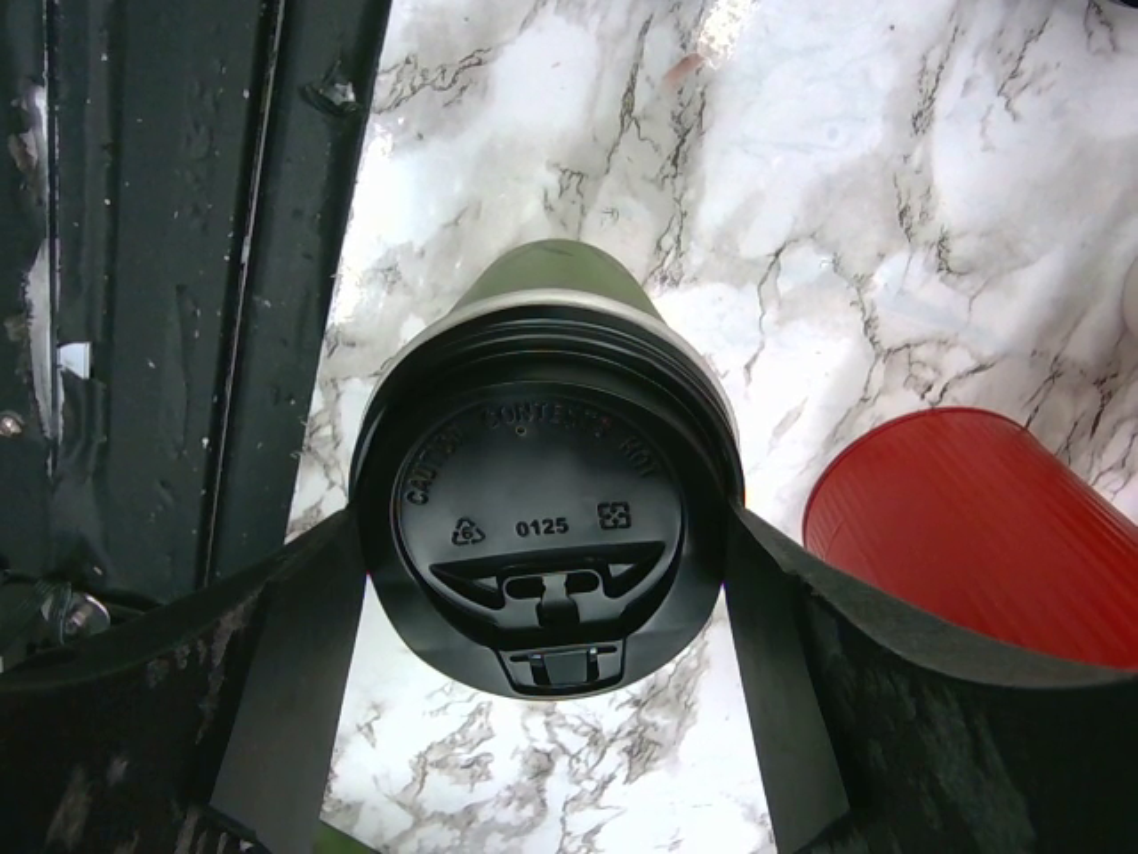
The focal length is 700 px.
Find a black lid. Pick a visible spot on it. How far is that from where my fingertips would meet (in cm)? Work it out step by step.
Where the fingertips would meet: at (545, 523), depth: about 14.9 cm
Black lid: at (546, 463), depth: about 13.9 cm
Forward = object depth - fingertip depth = 13.9 - 14.9 = -1.0 cm
Right of the fingertips: about 0.1 cm
Down from the fingertips: about -1.3 cm
Straight-line distance = sqrt(forward^2 + right^2 + down^2) = sqrt((-1.0)^2 + 0.1^2 + (-1.3)^2) = 1.6 cm
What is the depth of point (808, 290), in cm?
25.5
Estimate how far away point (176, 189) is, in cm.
24.0
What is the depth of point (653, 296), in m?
0.256
